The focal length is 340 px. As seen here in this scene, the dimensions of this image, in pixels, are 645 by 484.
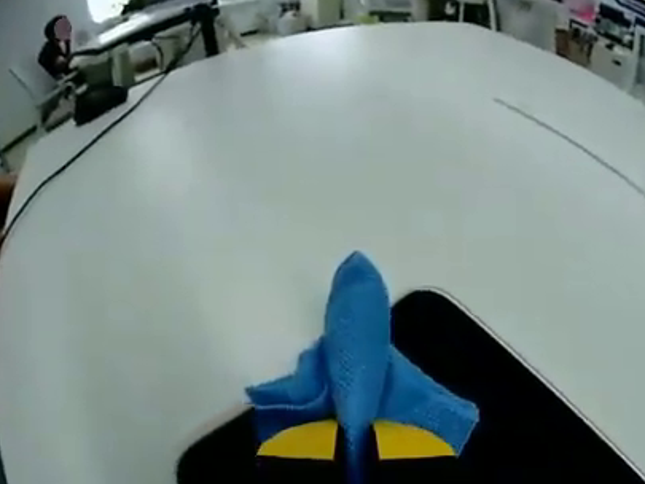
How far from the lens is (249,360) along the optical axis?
5.86 inches

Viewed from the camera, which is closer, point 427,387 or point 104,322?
point 427,387

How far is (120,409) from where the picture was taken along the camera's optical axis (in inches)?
5.13

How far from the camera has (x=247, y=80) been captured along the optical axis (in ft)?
1.36

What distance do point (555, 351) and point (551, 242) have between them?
0.08 m

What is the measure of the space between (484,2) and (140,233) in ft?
13.41

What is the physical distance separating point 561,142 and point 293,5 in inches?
199.87

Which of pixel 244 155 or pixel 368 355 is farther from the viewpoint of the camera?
pixel 244 155

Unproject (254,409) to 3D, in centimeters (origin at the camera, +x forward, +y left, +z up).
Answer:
(12.3, 2.9, -6.8)

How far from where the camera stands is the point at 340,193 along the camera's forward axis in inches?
9.04

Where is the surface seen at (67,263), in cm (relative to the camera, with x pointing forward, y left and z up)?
(20.2, 19.3, -1.1)

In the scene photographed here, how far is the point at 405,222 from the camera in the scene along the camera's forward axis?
0.679 ft

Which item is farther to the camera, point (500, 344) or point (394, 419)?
point (500, 344)

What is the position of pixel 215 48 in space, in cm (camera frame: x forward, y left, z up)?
(77.8, 29.2, 53.1)

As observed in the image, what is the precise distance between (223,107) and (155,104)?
0.13m

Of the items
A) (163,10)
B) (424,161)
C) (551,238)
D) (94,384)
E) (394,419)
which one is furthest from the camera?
(163,10)

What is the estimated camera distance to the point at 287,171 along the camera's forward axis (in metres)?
0.25

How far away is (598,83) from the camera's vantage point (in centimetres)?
53.9

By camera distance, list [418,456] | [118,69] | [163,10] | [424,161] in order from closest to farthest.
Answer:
[418,456], [424,161], [163,10], [118,69]

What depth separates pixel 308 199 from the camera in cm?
22.6

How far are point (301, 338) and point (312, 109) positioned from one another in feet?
0.83

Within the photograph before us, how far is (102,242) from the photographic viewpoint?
213mm

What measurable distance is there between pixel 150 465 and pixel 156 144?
0.29 meters
